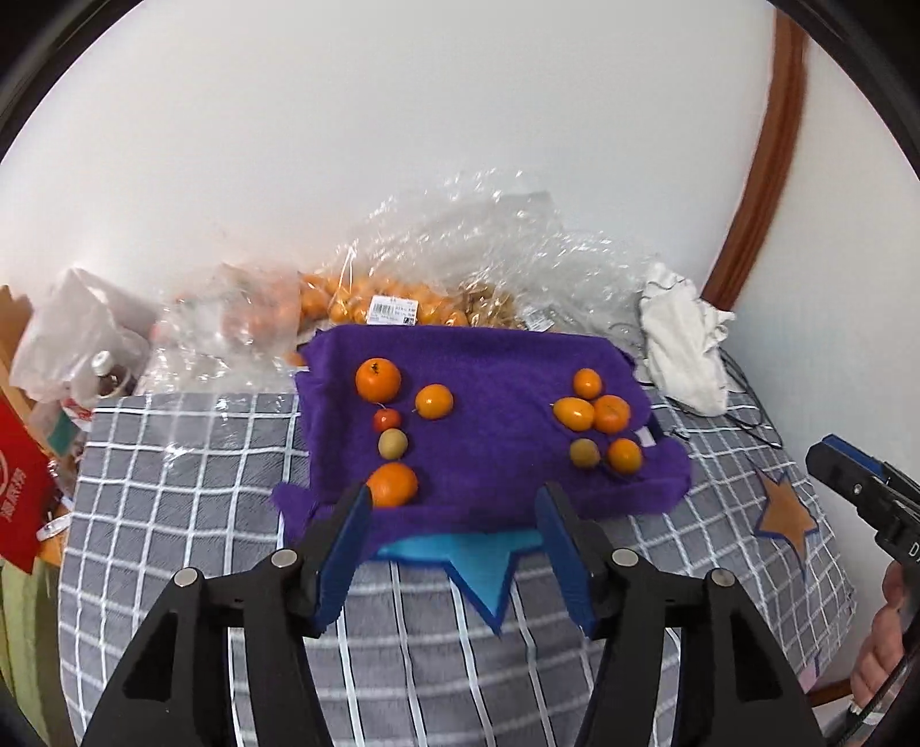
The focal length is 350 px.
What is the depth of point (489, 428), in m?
0.33
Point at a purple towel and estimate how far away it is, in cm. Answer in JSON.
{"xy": [480, 462], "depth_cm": 30.2}
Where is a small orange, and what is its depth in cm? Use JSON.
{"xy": [378, 380], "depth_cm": 31.0}
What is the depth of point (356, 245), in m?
0.39
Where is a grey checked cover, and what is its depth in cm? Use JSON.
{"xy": [180, 473], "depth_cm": 24.0}
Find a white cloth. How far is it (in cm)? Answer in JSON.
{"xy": [685, 330], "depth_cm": 39.0}
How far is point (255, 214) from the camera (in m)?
0.37
